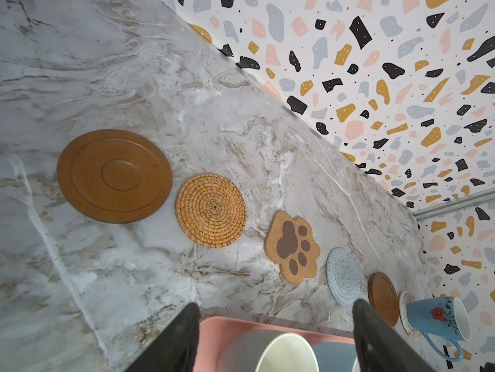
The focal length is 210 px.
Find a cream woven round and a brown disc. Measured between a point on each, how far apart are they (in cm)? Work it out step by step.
Cream woven round: at (209, 200), depth ~ 30.9 cm
Brown disc: at (113, 168), depth ~ 24.6 cm
Offset across the image ~ 10.2 cm
Depth offset = 30.9 - 24.6 = 6.3 cm
Straight-line distance = sqrt(offset across the image**2 + depth offset**2) = sqrt(10.2**2 + 6.3**2) = 12.0 cm
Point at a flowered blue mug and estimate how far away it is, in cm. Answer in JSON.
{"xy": [438, 315], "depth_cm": 46.3}
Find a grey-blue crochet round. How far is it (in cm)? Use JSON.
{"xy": [342, 265], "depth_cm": 43.7}
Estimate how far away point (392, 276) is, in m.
0.559
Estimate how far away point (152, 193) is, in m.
0.261
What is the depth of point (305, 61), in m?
0.463
